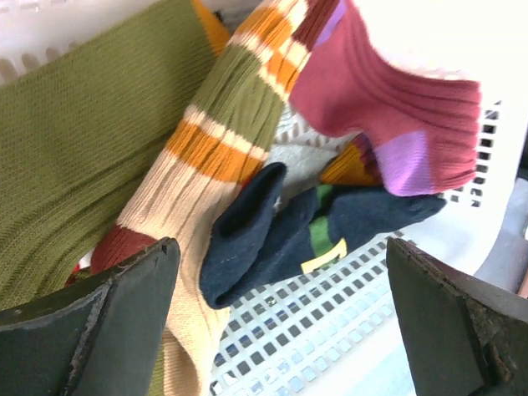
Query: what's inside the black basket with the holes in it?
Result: the basket is actually white, and it has striped and plain knit fabric items like socks in it.
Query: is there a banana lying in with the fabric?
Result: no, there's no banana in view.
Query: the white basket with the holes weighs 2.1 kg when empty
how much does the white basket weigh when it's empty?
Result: it weighs 2.1 kg when empty.
Query: I'm aiming for the basket at pixel (322, 326): left or right from here? Tell me briefly.
Result: Right, as far as I can tell.
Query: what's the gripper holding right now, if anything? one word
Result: nothing
Query: By how much, and which way, is the dark navy sock at pixel (256, 238) off to the side of the gripper? Tell me briefly.
Result: Roughly 1.4 centimetres to the left.
Query: Advance the TCP 6 centimetres along its approach direction: would it remain short of the dark navy sock at pixel (256, 238)? Answer yes or no.
Result: no
